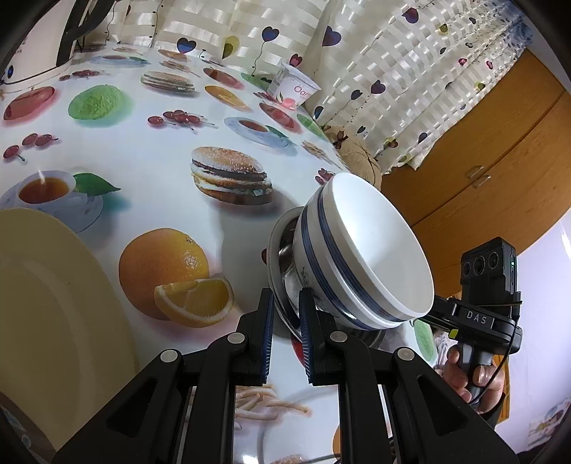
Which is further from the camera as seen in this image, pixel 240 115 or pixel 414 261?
pixel 240 115

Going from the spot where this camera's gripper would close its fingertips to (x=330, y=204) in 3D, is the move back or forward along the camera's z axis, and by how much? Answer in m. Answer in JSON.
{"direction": "back", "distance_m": 0.018}

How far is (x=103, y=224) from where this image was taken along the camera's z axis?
4.44 inches

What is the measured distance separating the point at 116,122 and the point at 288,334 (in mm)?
263

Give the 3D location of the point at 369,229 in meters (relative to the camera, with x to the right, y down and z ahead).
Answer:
(0.072, -0.009, 0.175)

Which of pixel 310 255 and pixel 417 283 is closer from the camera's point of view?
pixel 310 255

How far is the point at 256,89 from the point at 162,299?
0.487 meters

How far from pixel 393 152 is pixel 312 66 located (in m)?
0.585

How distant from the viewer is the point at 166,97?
0.712ft

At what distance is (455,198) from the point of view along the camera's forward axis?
0.769 metres

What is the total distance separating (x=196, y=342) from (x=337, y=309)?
0.290 feet

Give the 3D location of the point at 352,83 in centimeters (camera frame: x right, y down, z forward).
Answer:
(21.8, -49.8, 54.6)

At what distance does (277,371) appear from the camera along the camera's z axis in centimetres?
13.9

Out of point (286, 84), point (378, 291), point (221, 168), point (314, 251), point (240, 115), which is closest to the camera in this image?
point (378, 291)

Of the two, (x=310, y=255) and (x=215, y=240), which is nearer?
(x=310, y=255)

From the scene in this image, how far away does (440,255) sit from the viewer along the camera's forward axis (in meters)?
0.847

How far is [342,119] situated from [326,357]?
873 mm

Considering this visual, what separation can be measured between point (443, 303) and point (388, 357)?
122mm

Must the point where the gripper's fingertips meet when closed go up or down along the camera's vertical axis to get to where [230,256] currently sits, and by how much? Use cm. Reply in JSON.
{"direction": "up", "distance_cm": 2.2}

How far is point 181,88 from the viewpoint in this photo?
0.249m

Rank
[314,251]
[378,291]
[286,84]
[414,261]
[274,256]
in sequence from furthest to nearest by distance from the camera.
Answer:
[286,84] > [414,261] > [274,256] > [314,251] > [378,291]

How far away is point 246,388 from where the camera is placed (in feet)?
0.392

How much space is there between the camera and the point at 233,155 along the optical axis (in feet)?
0.774

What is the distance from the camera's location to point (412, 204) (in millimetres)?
937

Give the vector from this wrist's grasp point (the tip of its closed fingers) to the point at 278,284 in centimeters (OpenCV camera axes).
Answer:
(-0.3, -0.7, 0.5)

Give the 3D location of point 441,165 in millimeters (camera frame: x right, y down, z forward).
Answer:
(752, -353, 800)

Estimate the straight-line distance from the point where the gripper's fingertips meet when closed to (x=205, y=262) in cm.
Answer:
6.3
